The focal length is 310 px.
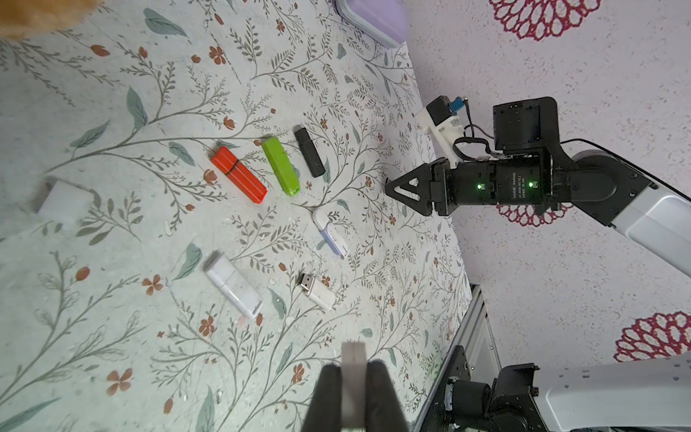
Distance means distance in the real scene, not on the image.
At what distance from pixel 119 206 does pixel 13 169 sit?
0.050m

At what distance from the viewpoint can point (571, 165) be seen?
0.333m

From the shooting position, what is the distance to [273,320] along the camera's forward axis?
28.1cm

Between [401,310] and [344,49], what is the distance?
14.51 inches

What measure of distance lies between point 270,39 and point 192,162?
166mm

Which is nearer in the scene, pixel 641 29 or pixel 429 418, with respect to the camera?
pixel 429 418

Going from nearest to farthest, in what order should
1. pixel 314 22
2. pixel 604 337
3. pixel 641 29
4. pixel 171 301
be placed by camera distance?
1. pixel 171 301
2. pixel 314 22
3. pixel 641 29
4. pixel 604 337

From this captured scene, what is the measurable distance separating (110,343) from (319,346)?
0.573ft

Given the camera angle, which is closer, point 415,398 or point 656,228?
point 656,228

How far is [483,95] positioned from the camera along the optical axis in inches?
26.36

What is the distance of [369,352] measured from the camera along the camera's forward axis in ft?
1.254

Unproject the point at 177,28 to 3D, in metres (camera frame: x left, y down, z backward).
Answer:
(0.136, -0.144, -0.254)

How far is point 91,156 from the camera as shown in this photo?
201 mm

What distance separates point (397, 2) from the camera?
1.803 ft

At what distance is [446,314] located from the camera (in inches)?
23.09

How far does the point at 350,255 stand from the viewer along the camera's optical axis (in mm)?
379

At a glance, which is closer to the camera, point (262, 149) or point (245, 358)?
point (245, 358)

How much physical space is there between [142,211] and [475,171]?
0.354 metres

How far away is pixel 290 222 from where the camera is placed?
0.314 meters

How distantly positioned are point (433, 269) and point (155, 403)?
0.457 meters

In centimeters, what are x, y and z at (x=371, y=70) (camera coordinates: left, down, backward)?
(-4.3, -22.3, -49.5)

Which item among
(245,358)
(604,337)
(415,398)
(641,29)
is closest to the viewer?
(245,358)

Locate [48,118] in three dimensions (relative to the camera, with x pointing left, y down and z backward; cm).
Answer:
(17.3, -5.4, -18.8)
